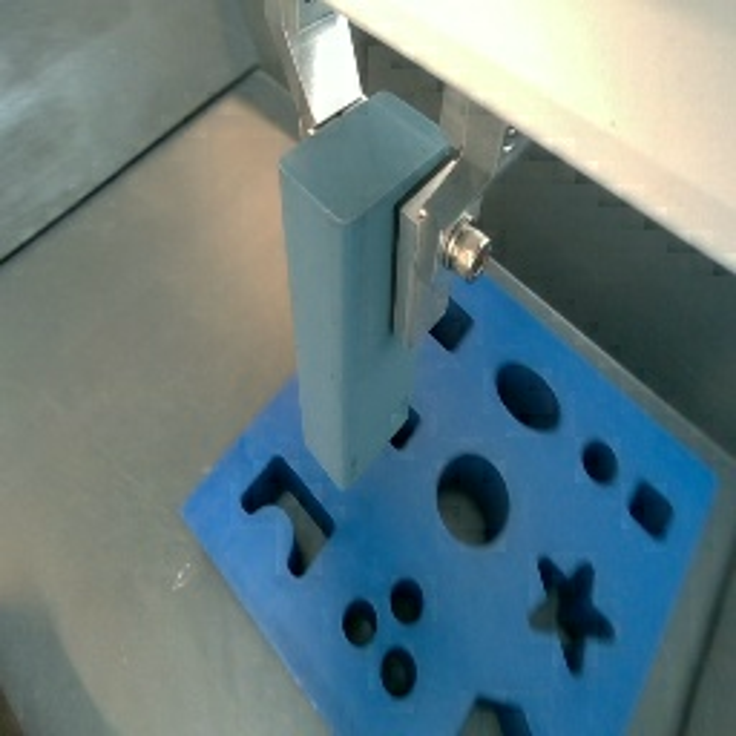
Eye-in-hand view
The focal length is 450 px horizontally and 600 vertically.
the spot at [369, 271] camera distance: 12.3cm
camera range to the spot at [179, 61]: 45.1cm
foreground pick, the spot at [613, 711] vs the spot at [248, 303]: the spot at [613, 711]
the spot at [56, 202] camera distance: 40.0cm
